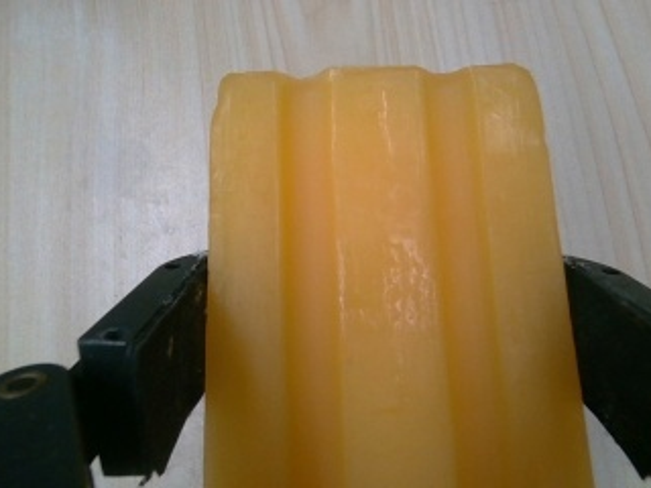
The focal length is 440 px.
How far off is the spot at (302, 177) from whoever took this picture?
Options: 8.2 centimetres | 12.0 centimetres
8.2 centimetres

How far off is the spot at (393, 377) from whoever took this picture?
Options: 7.2 centimetres | 4.2 centimetres
7.2 centimetres

How far off is the spot at (566, 440) from whoever took this picture?
Options: 7.2 centimetres | 21.0 centimetres | 12.3 centimetres
7.2 centimetres

How far off is the spot at (300, 29) from whoever took this picture?
Options: 19.6 centimetres | 35.6 centimetres
19.6 centimetres

How far off is the spot at (234, 395) from whoever took this picture?
Options: 18.6 centimetres | 11.8 centimetres | 7.5 centimetres
7.5 centimetres

How far off is the spot at (17, 348) from whoever took this picture?
Options: 25.6 centimetres | 17.5 centimetres | 8.1 centimetres | 11.9 centimetres
17.5 centimetres

Does the spot at (157, 177) lie beyond 40 centimetres of the camera?
Options: Yes | No
No

What distance separates the spot at (234, 395) from the spot at (17, 348)?
Options: 14.5 centimetres | 27.0 centimetres
14.5 centimetres

